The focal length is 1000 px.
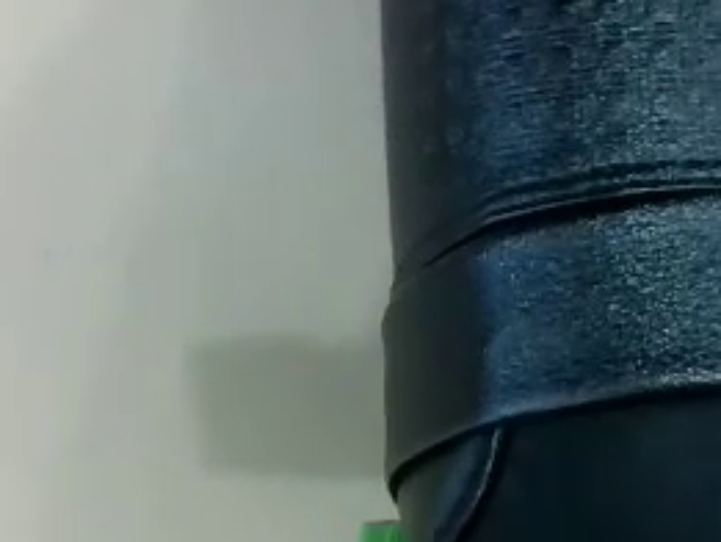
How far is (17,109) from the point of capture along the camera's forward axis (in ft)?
0.591

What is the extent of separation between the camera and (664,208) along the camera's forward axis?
10.3cm

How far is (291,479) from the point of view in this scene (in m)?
0.202

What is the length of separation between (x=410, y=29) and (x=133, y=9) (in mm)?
76

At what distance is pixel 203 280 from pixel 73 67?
0.154 feet

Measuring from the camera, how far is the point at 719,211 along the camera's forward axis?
0.102m

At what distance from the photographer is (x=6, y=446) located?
0.663 feet

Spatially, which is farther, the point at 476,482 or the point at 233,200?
the point at 233,200

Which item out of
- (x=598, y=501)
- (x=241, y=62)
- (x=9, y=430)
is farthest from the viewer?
(x=9, y=430)

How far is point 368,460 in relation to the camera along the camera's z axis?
0.657 ft

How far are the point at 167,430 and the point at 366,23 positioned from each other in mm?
89

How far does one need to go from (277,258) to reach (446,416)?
0.088 m

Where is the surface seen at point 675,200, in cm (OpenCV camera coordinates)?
(3.3, -0.8, 10.3)

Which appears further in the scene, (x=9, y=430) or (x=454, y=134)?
(x=9, y=430)

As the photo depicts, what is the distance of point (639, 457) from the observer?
0.323 feet

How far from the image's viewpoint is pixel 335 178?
0.600 ft

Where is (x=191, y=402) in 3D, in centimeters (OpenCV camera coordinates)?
(-3.4, 2.6, 19.7)

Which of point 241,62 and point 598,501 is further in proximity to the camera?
point 241,62

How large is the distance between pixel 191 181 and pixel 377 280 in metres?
0.039

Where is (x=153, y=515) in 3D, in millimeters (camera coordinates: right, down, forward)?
(-44, 51, 206)

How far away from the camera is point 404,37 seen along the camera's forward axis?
117 mm

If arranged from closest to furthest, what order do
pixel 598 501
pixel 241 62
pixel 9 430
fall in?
pixel 598 501 < pixel 241 62 < pixel 9 430

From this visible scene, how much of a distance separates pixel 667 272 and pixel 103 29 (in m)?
0.117
